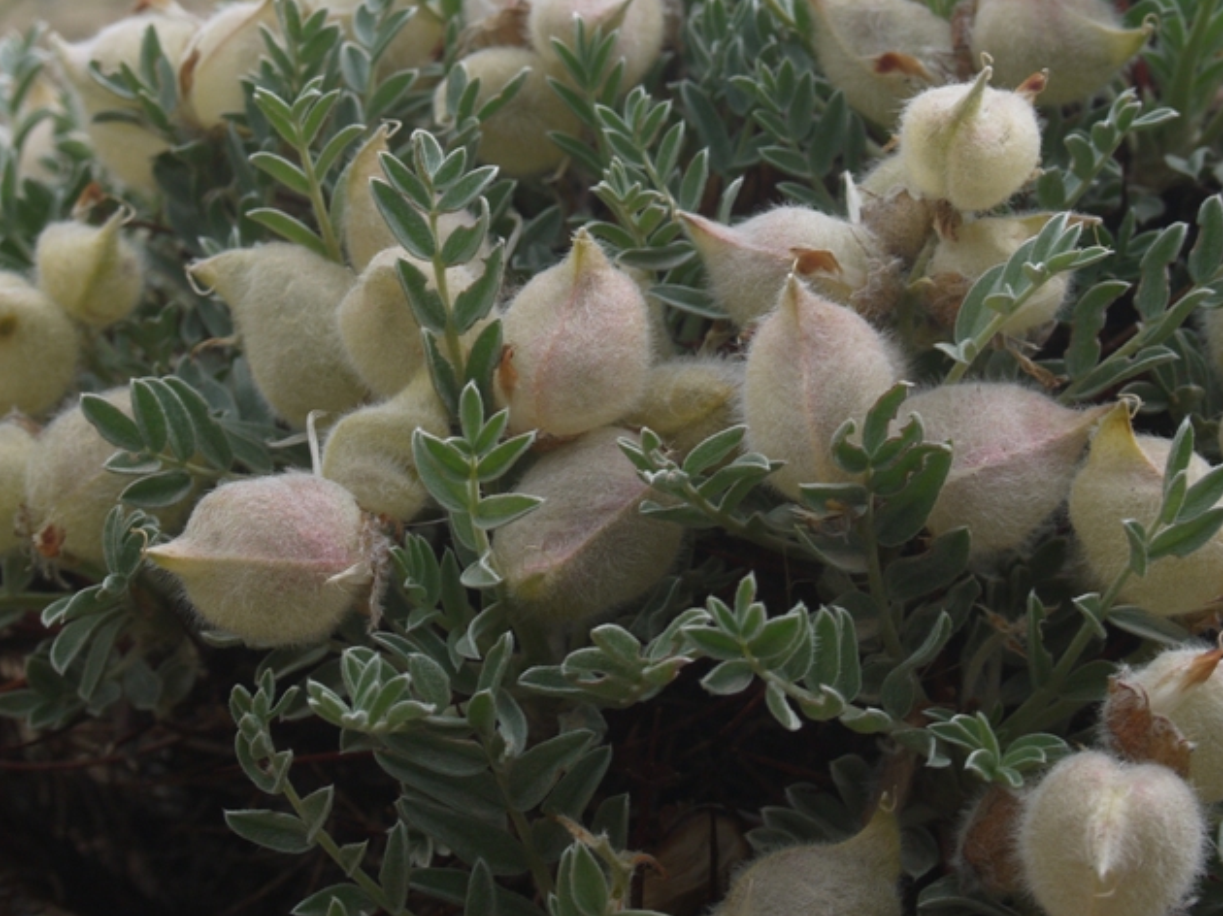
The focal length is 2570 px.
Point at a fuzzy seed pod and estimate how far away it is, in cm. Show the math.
Location: (274, 557)
Opposite edges: (156, 563), (373, 552)
Size in pixels = √((373 − 156)² + (563 − 552)²) = 217 px
True size ≈ 2.1 cm
Distance from the camera = focal length × true size / size in pixels = 2570 × 2.1 / 217 = 24.9 cm
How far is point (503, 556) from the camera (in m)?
0.249
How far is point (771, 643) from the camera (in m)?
0.241
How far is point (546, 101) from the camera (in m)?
0.272
